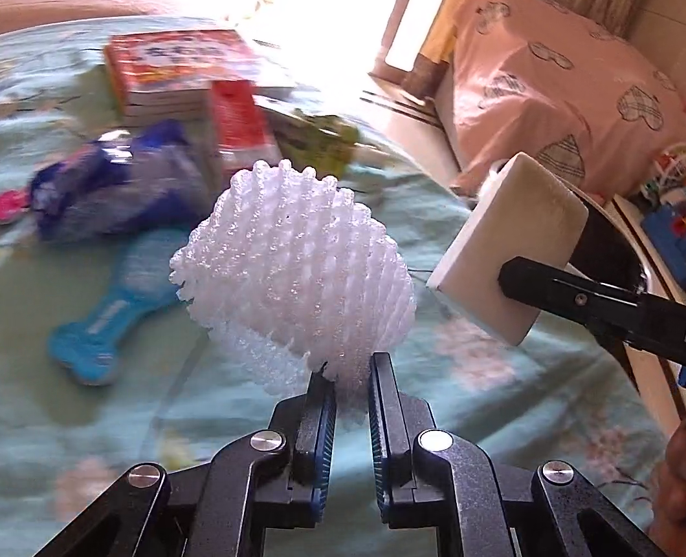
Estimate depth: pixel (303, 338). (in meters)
0.099 m.

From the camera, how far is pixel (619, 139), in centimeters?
107.5 cm.

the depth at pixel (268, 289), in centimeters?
9.7 cm.

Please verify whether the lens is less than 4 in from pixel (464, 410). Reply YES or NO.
NO.

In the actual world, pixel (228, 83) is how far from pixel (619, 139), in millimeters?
1369 mm.

